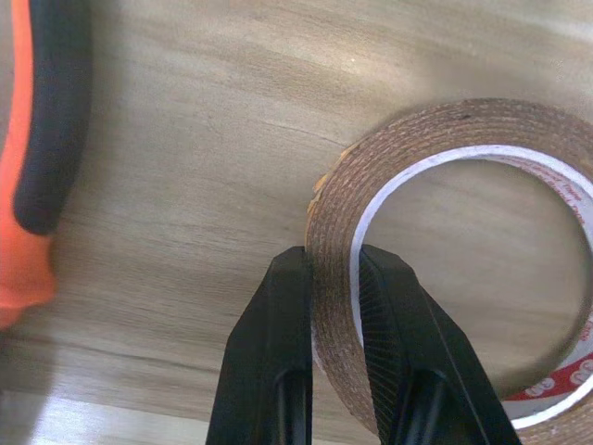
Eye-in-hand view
(1) Could you work out the distance between the point at column 64, row 94 and the point at column 576, row 91, in inches?
Solution: 5.5
(2) what is distance of the point at column 167, row 69 to the camera
Measure in inches.
Solution: 3.8
(3) Please report the distance between the lens and the point at column 404, row 86. Measure in inches.
Solution: 4.0
(4) Tell me the distance between the point at column 404, row 86 and the point at column 330, row 270. Measure in inches.
Solution: 2.2
(5) Depth of the point at column 55, row 303 from the viewer, in inches?
Solution: 3.9
(6) In this picture, how far from the camera is the point at column 576, row 91, in inches?
Solution: 4.2
